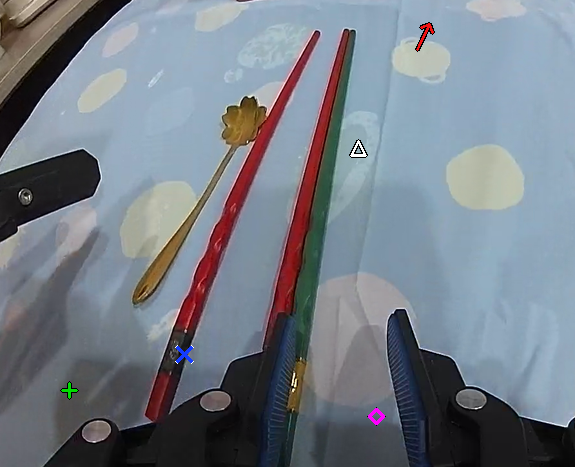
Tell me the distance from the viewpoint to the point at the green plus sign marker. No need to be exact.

About 16 centimetres.

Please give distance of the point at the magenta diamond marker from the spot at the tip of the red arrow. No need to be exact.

About 22 centimetres.

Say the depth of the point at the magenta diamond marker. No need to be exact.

About 12 centimetres.

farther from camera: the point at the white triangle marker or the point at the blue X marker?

The point at the white triangle marker.

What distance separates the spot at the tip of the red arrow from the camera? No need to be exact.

About 22 centimetres.

